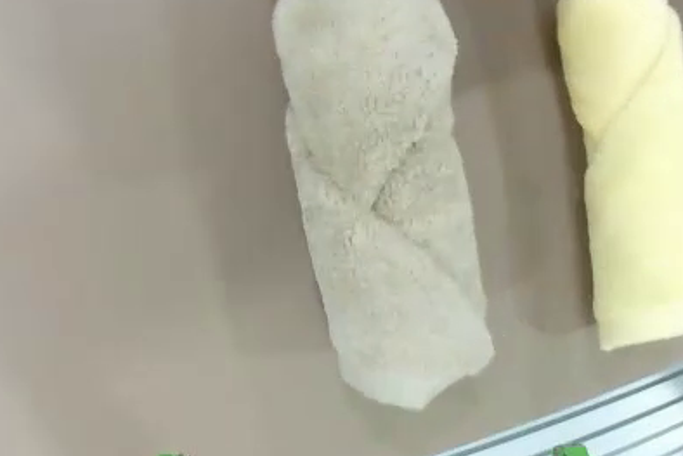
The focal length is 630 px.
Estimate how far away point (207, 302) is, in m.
0.361
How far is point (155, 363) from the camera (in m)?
0.361
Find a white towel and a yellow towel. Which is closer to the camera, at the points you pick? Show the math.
White towel: at (366, 42), depth ≈ 27.6 cm
Yellow towel: at (647, 189), depth ≈ 33.0 cm
Comparison: 27.6 < 33.0
Answer: white towel
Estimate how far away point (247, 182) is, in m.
0.355
